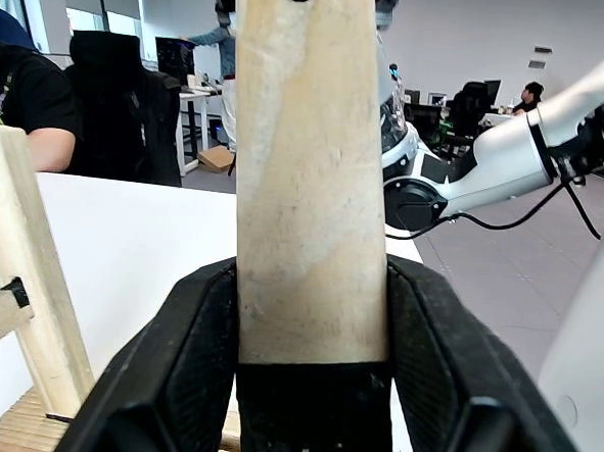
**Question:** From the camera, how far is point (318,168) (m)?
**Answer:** 0.079 m

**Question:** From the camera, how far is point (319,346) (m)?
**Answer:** 0.075 m

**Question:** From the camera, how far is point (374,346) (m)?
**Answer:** 0.075 m

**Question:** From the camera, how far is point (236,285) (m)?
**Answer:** 0.080 m

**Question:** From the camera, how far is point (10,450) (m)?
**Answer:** 0.200 m

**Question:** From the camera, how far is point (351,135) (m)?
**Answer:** 0.080 m

